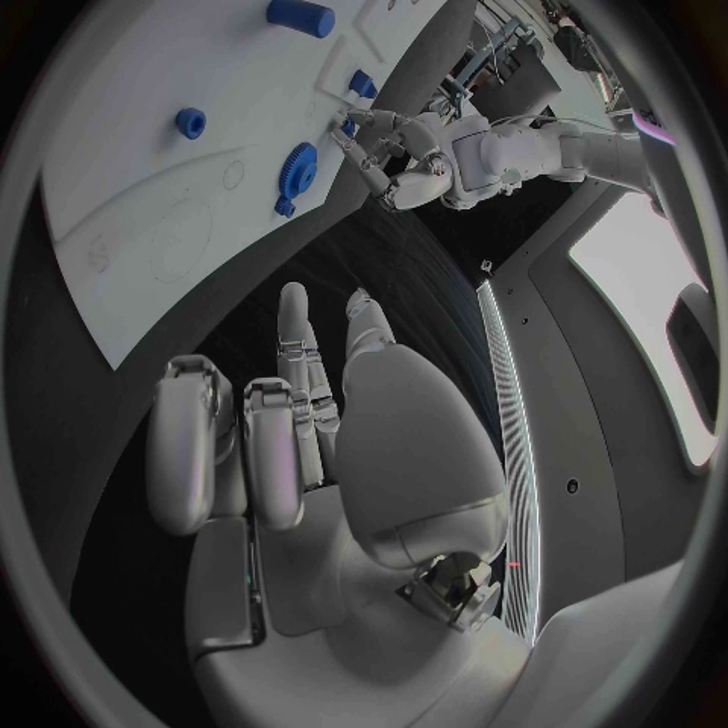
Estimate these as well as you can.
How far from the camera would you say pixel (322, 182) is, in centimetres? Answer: It's about 28.9 cm away.
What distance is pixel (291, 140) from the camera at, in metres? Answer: Roughly 0.160 m from the viewpoint.
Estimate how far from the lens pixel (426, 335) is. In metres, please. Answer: Maybe 1.134 m.
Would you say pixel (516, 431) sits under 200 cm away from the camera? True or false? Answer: True.
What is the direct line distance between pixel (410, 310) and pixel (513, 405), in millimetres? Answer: Roughly 1214 mm.
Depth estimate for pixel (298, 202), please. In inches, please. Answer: The depth is 10.7 in.
